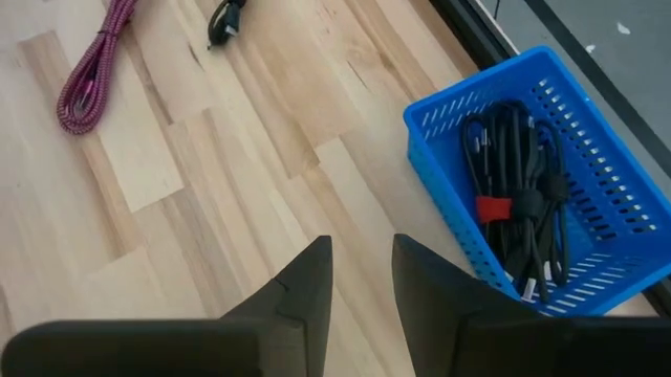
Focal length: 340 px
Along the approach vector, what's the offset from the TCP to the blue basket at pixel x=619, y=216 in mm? 105 mm.
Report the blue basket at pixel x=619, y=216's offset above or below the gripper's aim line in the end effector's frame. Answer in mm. Down 38 mm.
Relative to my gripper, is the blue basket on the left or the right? Right.
